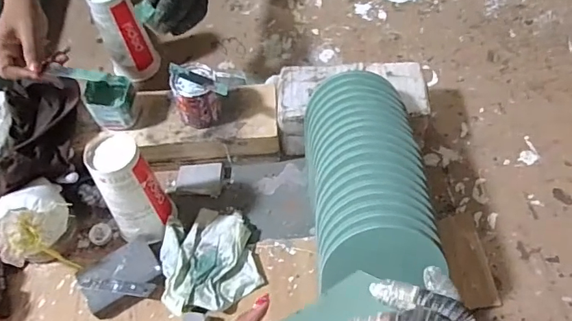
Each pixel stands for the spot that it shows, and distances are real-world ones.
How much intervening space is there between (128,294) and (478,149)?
1.872 feet

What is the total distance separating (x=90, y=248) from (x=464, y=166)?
0.588m

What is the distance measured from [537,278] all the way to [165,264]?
50.4 cm

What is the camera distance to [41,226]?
62.4 cm

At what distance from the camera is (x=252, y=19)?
0.978 meters

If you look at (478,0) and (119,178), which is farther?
(478,0)

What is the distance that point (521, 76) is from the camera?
0.839 meters

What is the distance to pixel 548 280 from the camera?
62.2cm

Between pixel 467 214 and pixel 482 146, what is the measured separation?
5.19 inches

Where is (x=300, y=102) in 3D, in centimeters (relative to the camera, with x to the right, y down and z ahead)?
(2.4, -8.8, 71.5)

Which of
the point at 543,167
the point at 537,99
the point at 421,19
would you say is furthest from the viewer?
the point at 421,19

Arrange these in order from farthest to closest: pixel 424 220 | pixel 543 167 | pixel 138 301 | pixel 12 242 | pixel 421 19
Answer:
pixel 421 19 → pixel 543 167 → pixel 138 301 → pixel 12 242 → pixel 424 220

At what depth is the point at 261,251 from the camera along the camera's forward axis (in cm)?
67.5

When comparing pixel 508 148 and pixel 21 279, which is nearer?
pixel 21 279

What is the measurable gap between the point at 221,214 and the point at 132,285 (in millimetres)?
157

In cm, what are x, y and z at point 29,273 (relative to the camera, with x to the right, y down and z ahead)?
(-36.5, 16.3, 68.9)

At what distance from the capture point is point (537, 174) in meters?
0.720

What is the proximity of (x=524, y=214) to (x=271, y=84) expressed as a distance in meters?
0.436

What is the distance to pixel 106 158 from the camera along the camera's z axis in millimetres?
586

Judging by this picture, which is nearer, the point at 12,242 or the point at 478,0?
the point at 12,242

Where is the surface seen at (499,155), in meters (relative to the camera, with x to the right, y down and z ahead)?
(0.345, -0.007, 0.746)

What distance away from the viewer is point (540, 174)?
719 mm

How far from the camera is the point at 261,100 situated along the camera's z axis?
0.751m
